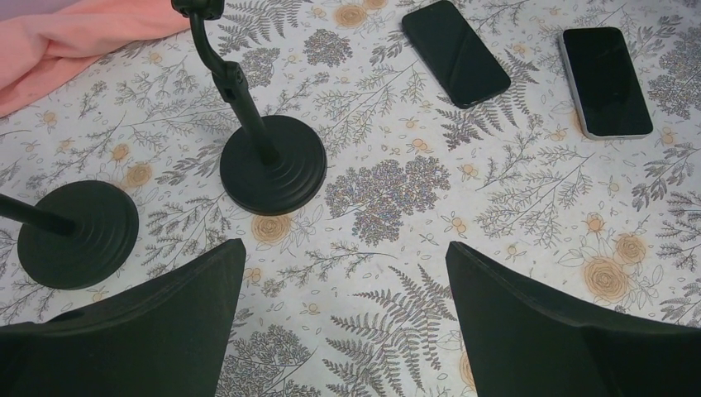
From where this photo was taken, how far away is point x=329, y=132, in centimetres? 39.5 centimetres from the camera.
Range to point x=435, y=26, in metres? I'd say 0.432 metres.
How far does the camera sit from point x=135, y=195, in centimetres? Approximately 37.7 centimetres.
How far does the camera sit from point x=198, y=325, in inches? Point x=198, y=325 sits about 4.1 inches away.
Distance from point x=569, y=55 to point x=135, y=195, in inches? Somewhere around 20.2 inches.
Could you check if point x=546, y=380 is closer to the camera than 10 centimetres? yep
